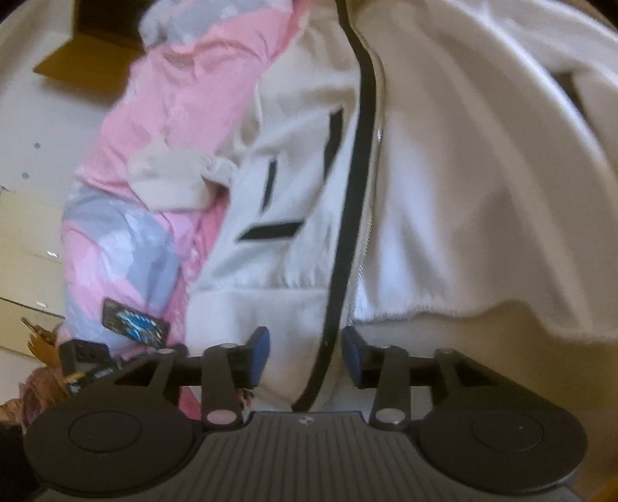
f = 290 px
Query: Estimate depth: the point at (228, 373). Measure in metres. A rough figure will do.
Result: Looks like 0.08 metres.
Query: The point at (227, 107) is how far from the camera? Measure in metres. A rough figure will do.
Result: Its depth is about 0.48 metres.
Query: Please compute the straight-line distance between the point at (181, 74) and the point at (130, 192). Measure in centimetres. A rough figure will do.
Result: approx 32 centimetres
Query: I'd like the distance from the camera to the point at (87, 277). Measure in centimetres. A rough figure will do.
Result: Roughly 47 centimetres.
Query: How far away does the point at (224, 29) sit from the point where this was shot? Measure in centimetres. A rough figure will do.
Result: 49 centimetres or so.
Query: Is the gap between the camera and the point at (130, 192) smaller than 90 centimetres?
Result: Yes.
